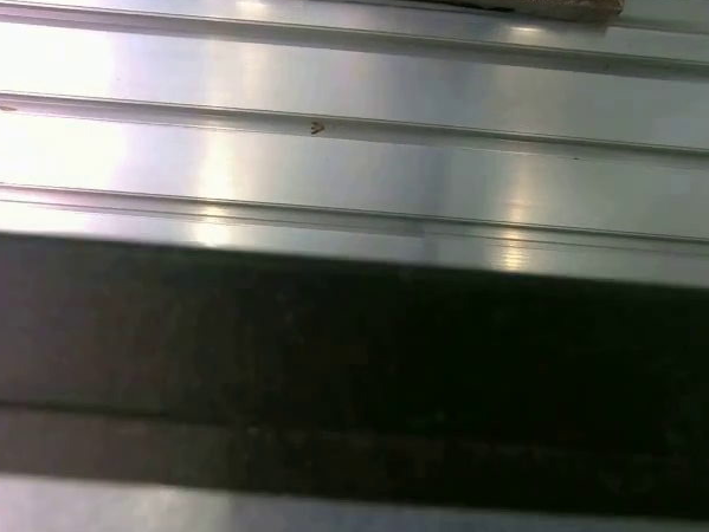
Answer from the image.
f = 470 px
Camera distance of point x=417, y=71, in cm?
20.8
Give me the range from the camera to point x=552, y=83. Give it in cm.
21.0
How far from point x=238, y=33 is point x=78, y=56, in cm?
7.0
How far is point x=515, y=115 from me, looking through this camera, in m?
0.210
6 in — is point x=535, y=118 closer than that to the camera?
no
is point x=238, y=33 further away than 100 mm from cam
yes
